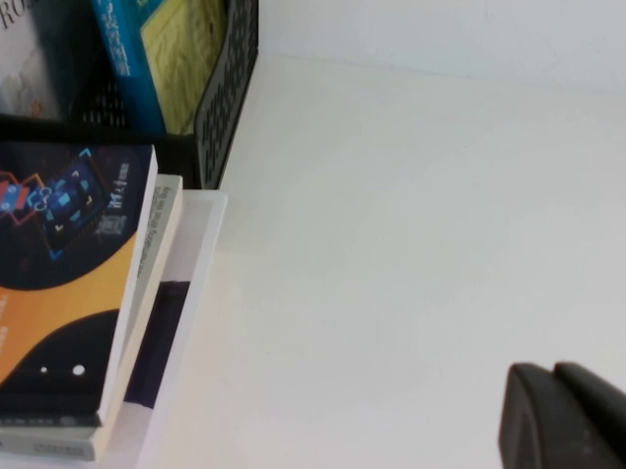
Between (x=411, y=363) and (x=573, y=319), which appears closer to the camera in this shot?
(x=411, y=363)

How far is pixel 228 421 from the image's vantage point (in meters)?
0.36

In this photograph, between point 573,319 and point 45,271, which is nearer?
point 45,271

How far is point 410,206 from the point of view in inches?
19.39

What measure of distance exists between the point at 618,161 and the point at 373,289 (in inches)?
11.03

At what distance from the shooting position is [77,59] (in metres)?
0.52

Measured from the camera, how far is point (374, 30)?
0.60 meters

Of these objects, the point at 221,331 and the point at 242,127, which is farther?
the point at 242,127

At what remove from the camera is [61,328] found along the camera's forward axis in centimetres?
28.1

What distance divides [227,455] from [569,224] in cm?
32.5

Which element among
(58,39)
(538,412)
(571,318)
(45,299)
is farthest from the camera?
(58,39)

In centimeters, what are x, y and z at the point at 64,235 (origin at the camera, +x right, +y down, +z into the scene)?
(-13.1, 0.1, 31.7)

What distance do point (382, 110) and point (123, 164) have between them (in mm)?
293

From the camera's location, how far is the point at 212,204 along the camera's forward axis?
411 mm

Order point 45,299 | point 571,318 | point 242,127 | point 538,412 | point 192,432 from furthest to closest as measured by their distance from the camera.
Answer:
point 242,127 > point 571,318 > point 192,432 > point 45,299 > point 538,412

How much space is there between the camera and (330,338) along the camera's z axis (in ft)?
1.32

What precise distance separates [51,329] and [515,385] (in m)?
0.23

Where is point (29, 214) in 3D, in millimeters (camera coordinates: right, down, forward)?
(-153, -11, 325)

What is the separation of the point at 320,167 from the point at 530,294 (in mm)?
199

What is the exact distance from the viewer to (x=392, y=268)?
1.469ft

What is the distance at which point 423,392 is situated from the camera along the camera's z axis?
0.38 metres

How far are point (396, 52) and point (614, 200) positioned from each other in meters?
0.25

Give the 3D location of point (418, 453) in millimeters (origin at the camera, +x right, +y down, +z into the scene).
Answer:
(62, 130, 354)
